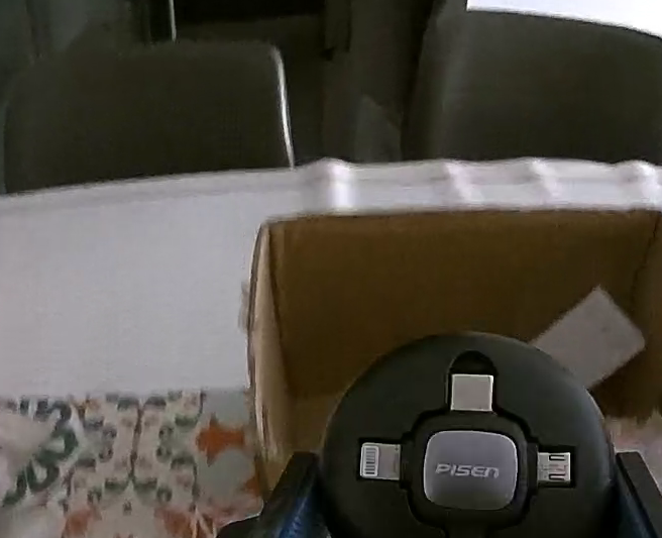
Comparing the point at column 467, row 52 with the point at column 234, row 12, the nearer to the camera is the point at column 467, row 52.
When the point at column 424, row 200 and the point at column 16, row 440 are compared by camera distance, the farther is the point at column 424, row 200.
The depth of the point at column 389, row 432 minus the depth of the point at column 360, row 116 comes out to -66 in.
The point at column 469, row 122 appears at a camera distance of 32 in.
